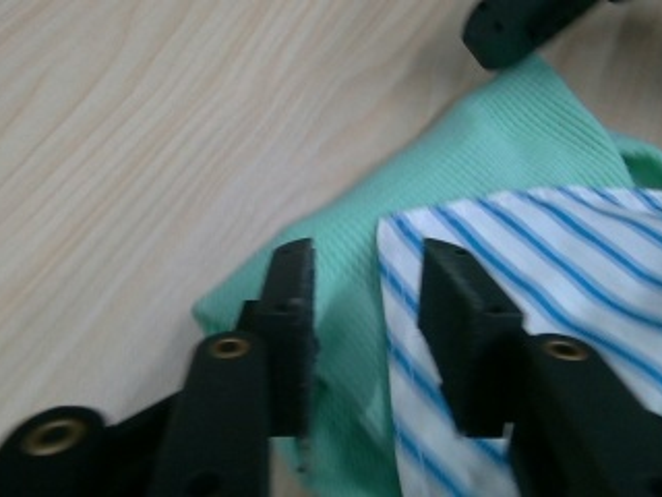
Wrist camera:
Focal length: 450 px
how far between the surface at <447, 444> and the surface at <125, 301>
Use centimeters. 10.9 cm
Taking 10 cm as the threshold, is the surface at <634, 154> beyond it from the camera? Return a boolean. true
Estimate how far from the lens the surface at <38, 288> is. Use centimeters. 14.8 cm
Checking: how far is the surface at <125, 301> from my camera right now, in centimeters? 14.9 cm
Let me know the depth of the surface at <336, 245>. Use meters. 0.140 m
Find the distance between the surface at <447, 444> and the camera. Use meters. 0.102 m
